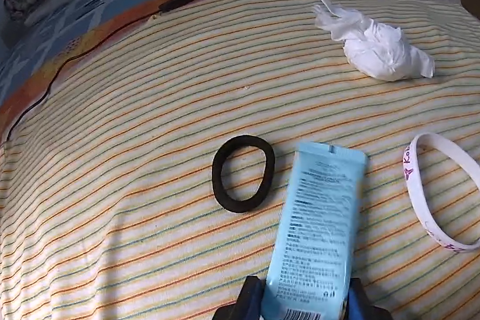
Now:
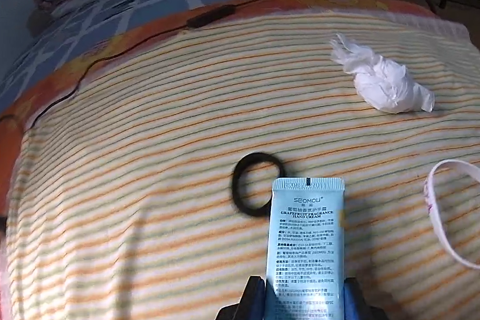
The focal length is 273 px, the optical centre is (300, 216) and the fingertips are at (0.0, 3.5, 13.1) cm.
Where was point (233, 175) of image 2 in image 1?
[215, 164]
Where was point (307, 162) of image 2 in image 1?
[298, 142]
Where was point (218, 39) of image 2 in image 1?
[192, 19]
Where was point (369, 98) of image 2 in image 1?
[363, 66]
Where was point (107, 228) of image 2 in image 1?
[86, 238]
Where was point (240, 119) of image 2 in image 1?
[220, 101]
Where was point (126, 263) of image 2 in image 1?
[107, 276]
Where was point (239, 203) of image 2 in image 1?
[223, 196]
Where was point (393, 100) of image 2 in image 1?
[390, 66]
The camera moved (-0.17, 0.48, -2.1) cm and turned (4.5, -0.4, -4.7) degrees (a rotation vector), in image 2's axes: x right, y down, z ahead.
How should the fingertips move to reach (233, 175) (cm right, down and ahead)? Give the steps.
Same point in image 1: (215, 164)
Lens distortion: too large to triangulate
Depth by eye ≈ 15.9 cm
Right of the camera = (x − centre x) × depth / focal length = (233 − 300) × 15.9 / 273 = -3.9 cm
Down from the camera = (y − centre y) × depth / focal length = (175 − 216) × 15.9 / 273 = -2.4 cm
From the fingertips = (right, down, depth) − fingertips = (-3.9, -2.4, 15.9) − (0.0, 3.5, 13.1) = (-3.9, -5.9, 2.8) cm
Between the fingers? no
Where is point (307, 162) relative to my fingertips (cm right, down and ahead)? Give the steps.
Same point in image 1: (298, 142)
Lens distortion: small
Corrected for the turn = (298, 142) rotated by (-4.5, 0.4, 4.7) degrees = (305, 165)
Parallax in y = 165 − 162 = 3 px, too small to triangulate
Depth by eye ≈ 17.4 cm
Right of the camera = (x − centre x) × depth / focal length = (307 − 300) × 17.4 / 273 = 0.4 cm
Down from the camera = (y − centre y) × depth / focal length = (162 − 216) × 17.4 / 273 = -3.4 cm
From the fingertips = (right, down, depth) − fingertips = (0.4, -3.4, 17.4) − (0.0, 3.5, 13.1) = (0.4, -6.9, 4.3) cm
Between the fingers? no
